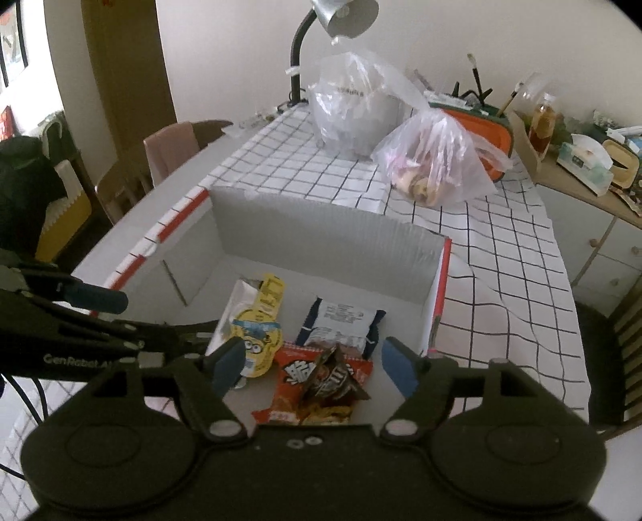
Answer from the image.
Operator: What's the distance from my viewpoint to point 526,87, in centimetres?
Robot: 54.2 centimetres.
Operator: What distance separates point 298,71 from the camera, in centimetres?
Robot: 53.0 centimetres.
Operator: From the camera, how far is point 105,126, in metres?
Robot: 1.526 metres.
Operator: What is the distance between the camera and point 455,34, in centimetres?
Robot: 57.3 centimetres.
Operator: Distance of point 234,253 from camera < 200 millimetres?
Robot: No.
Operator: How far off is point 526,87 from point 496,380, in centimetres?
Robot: 88.6 centimetres.
